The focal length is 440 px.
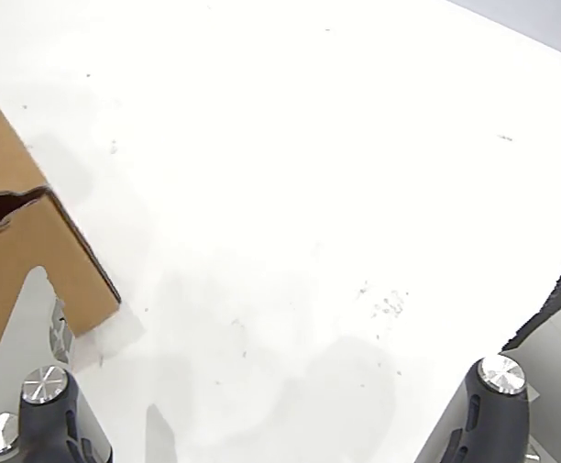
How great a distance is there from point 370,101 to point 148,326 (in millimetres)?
221

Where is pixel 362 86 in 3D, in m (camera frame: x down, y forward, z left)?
(-0.106, 0.335, -0.056)

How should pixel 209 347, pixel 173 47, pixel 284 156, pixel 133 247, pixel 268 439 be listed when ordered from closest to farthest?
pixel 268 439
pixel 209 347
pixel 133 247
pixel 284 156
pixel 173 47

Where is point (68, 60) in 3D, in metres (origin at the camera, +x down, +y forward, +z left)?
(-0.130, 0.346, 0.169)

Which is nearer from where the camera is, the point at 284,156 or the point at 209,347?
the point at 209,347

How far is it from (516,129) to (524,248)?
10.9 centimetres

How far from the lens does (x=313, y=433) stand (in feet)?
0.587

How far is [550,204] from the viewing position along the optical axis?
0.871ft

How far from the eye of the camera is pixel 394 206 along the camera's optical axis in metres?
0.259

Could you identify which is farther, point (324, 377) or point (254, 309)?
point (254, 309)

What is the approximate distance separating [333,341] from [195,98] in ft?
0.669

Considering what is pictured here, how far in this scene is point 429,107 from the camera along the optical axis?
1.055 feet

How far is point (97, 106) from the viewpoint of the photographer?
31.1 centimetres

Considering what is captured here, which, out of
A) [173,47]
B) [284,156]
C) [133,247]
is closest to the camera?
[133,247]

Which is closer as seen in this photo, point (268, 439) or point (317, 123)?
point (268, 439)

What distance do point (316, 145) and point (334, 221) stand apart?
0.065 meters

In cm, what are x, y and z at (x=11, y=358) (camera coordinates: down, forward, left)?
(2.8, 9.4, 5.9)

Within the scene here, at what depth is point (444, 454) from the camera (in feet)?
0.245

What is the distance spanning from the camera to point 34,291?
4.28 inches

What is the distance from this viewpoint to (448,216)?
0.839 ft

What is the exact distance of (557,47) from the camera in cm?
168.7

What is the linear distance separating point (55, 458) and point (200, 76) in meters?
0.306

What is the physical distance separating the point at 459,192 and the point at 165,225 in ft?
0.575
